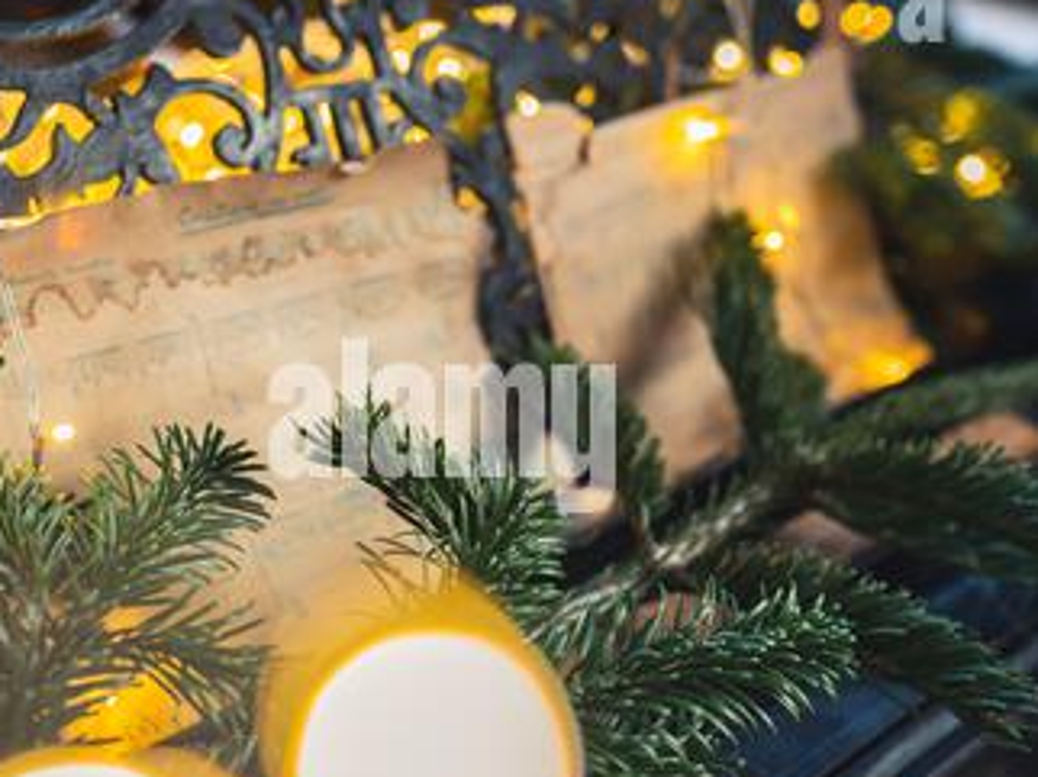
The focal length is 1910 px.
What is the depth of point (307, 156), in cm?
68.9
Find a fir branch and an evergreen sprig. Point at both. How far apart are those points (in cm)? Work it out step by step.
Fir branch: pixel (75, 588), depth: about 53.6 cm
Evergreen sprig: pixel (894, 636), depth: about 59.3 cm
Offset in the image plane: about 24.4 cm
Depth offset = 59.3 - 53.6 = 5.7 cm
Distance = sqrt(offset in the image plane^2 + depth offset^2) = sqrt(24.4^2 + 5.7^2) = 25.1 cm
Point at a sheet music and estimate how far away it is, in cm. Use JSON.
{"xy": [236, 327], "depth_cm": 66.5}
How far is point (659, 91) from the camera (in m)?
0.789
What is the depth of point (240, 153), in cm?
67.7
